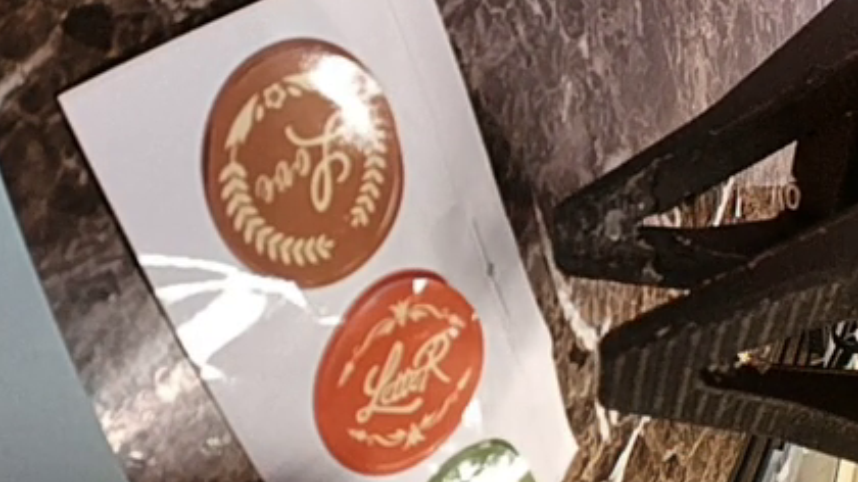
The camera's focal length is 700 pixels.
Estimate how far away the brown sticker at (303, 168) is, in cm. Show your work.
Actual span ≈ 3.3 cm
Edge pixels: (303, 41), (303, 284)
Span in the image = 284 - 41 = 243 px
Depth = focal length * actual span / span in the image = 700 * 3.3 / 243 = 9.5 cm
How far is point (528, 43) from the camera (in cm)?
13.5
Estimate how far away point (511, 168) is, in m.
0.130
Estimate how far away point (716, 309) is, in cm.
8.5
